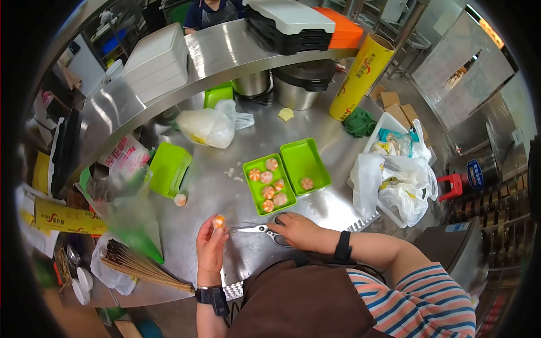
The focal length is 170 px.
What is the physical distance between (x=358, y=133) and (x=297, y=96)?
27.2 cm

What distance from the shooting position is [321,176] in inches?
21.12

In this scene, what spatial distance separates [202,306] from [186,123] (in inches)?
20.02

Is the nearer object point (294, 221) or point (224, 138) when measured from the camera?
point (294, 221)

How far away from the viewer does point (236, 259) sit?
498mm

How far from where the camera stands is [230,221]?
506mm

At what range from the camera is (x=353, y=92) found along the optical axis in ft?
1.562

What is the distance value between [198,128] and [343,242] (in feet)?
1.628

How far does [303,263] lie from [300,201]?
23.9cm

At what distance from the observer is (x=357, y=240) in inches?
12.82

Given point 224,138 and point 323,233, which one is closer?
point 323,233

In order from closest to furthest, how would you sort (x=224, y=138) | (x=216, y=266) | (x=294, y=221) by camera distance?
1. (x=216, y=266)
2. (x=294, y=221)
3. (x=224, y=138)

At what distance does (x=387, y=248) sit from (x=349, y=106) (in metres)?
0.473

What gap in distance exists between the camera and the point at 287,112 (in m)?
0.607

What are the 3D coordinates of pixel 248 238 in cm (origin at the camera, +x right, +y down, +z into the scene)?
(-9.1, 18.0, 49.3)

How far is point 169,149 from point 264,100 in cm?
42.3

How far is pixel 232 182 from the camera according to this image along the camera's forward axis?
530mm

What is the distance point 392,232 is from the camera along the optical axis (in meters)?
1.280

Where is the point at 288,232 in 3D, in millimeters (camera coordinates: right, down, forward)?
(23, 133, 417)

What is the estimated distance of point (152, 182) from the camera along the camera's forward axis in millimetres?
445

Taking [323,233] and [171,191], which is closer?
[323,233]

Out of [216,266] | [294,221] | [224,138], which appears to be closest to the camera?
[216,266]

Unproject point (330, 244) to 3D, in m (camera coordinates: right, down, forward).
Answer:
(0.114, 0.147, 0.355)
